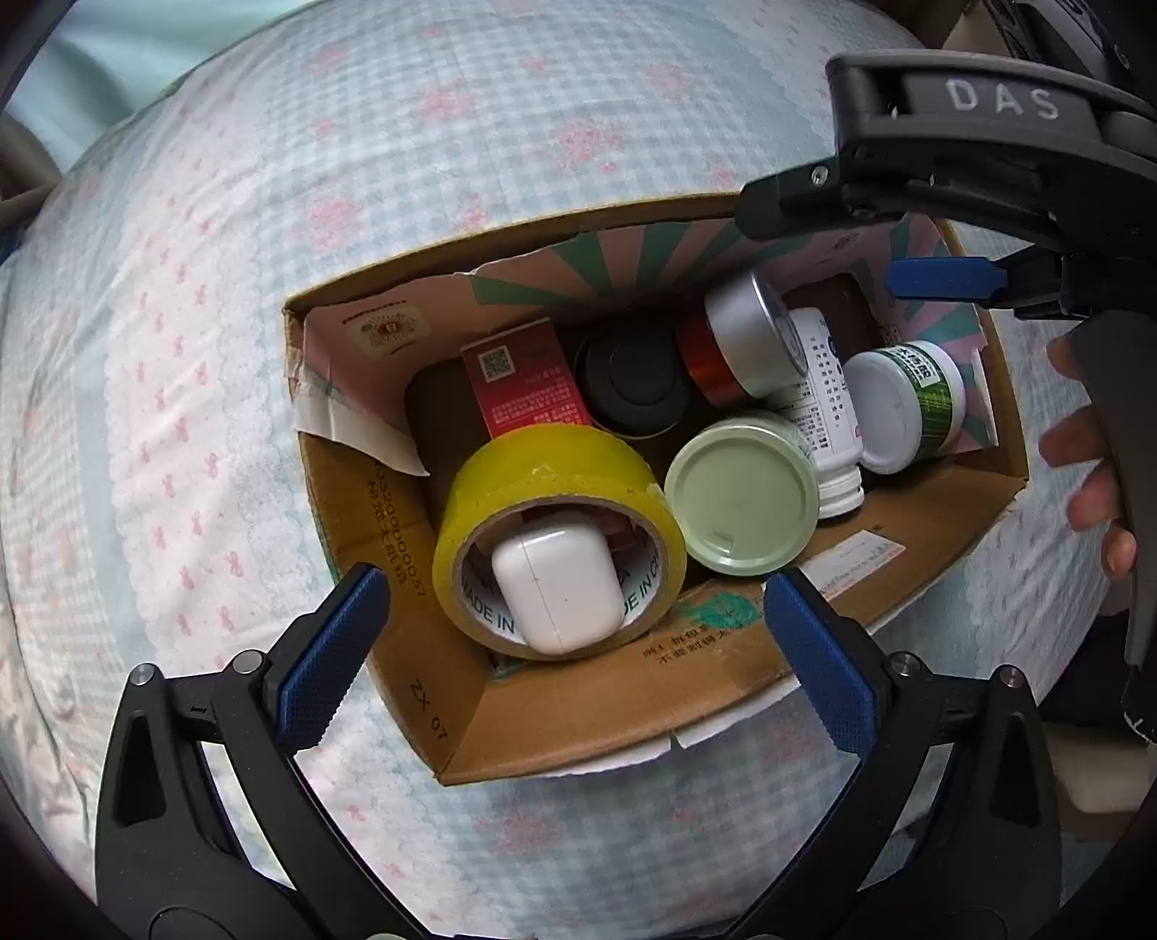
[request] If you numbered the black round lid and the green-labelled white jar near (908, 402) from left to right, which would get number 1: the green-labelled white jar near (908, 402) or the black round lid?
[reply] The black round lid.
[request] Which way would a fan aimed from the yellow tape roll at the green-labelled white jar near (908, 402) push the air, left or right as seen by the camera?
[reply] Right.
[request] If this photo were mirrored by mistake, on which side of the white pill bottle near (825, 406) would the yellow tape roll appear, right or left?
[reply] Right.
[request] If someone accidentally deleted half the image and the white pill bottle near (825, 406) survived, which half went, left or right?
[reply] Left.
